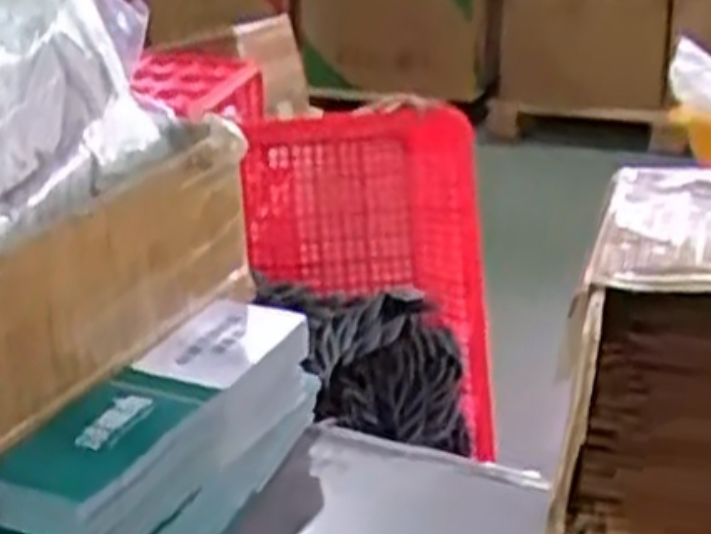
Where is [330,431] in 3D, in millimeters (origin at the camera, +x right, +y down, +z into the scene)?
(-20, 125, 929)

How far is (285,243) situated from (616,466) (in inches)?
54.83

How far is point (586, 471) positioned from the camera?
725 millimetres

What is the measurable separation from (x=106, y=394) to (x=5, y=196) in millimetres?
147

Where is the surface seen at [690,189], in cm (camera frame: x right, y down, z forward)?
(20.9, -4.8, 77.8)

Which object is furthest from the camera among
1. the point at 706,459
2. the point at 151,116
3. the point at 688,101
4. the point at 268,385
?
the point at 688,101

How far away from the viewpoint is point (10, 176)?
31.40 inches

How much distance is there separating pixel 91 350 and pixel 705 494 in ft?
1.327

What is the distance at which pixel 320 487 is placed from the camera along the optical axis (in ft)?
2.834

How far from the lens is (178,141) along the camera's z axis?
99.6 cm

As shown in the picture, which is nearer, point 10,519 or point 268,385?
point 10,519

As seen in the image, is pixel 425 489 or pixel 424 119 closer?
pixel 425 489

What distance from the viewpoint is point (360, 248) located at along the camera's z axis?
6.620ft

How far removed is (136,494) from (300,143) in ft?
4.204

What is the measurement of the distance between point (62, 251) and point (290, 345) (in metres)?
0.193

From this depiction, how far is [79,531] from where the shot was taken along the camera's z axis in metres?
0.701

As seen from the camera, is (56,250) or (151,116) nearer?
(56,250)

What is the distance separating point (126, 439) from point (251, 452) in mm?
118

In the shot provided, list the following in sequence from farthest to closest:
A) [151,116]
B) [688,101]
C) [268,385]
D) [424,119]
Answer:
[424,119]
[688,101]
[151,116]
[268,385]

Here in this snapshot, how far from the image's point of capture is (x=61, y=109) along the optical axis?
85.6 cm

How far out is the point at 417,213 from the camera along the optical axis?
1883mm

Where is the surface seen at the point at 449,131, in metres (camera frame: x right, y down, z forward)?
(0.133, -0.193, 1.755)

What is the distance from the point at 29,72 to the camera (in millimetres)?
808
